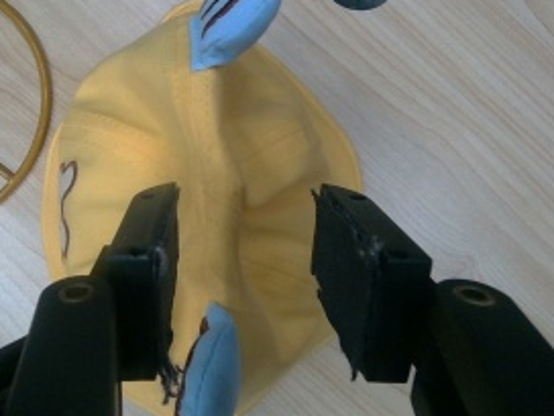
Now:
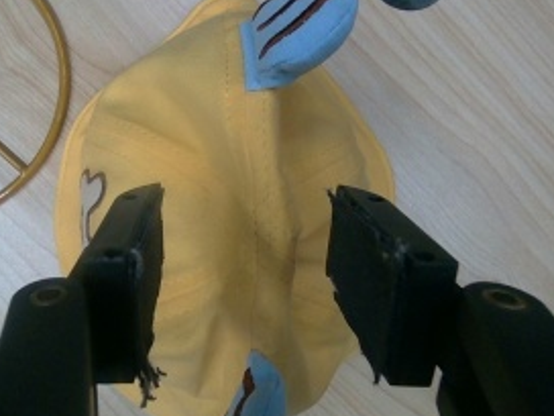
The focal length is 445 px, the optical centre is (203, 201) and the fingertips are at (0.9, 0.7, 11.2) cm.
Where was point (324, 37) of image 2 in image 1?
[253, 15]
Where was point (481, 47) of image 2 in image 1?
[433, 39]
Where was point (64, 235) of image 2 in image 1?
[49, 235]
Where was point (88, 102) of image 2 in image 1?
[67, 110]
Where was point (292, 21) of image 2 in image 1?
[224, 5]
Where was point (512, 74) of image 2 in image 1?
[464, 62]
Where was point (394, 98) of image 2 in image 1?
[354, 91]
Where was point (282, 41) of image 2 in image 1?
[216, 23]
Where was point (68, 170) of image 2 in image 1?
[51, 174]
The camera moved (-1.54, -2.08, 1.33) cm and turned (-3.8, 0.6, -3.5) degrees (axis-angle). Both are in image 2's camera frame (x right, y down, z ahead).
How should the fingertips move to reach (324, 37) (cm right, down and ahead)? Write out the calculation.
Match in image 1: (253, 15)
Lens distortion: small
Without the rotation = (253, 15) rotated by (3.8, -0.6, 3.5) degrees = (262, -17)
Shift in x = 262 - 324 = -62 px
Pixels from centre = 262 - 203 = 59 px
Depth = (focal length * move right - pixels from centre * move ahead) / shift = (445 * (-1.54) - 59 * 1.33) / (-62) = (-685.3 - 78.47) / (-62) = -763.77 / (-62) = 12.3 cm
Right of the camera = (x - centre x) * depth / focal length = (324 - 203) * 12.3 / 445 = 3.3 cm
Down from the camera = (y - centre y) * depth / focal length = (37 - 201) * 12.3 / 445 = -4.5 cm
From the fingertips = (right, down, depth) - fingertips = (3.3, -4.5, 12.3) - (0.9, 0.7, 11.2) = (2.4, -5.2, 1.1) cm
If I closed now, would that point be between the fingertips? no
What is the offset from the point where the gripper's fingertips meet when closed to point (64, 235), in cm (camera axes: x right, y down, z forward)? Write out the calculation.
Match in image 1: (49, 235)
Lens distortion: small
Without the rotation = (49, 235) rotated by (3.8, -0.6, 3.5) degrees = (43, 196)
Shift in y = 196 - 235 = -39 px
Pixels from centre = 196 - 201 = -5 px
Depth = (focal length * move down - pixels from centre * move ahead) / shift = (445 * (-2.08) - (-5) * 1.33) / (-39) = (-925.6 - (-6.65)) / (-39) = -918.95 / (-39) = 23.6 cm
Right of the camera = (x - centre x) * depth / focal length = (64 - 203) * 23.6 / 445 = -7.4 cm
Down from the camera = (y - centre y) * depth / focal length = (235 - 201) * 23.6 / 445 = 1.8 cm
From the fingertips = (right, down, depth) - fingertips = (-7.4, 1.8, 23.6) - (0.9, 0.7, 11.2) = (-8.3, 1.1, 12.4) cm
If I closed now, would that point be between the fingertips? no
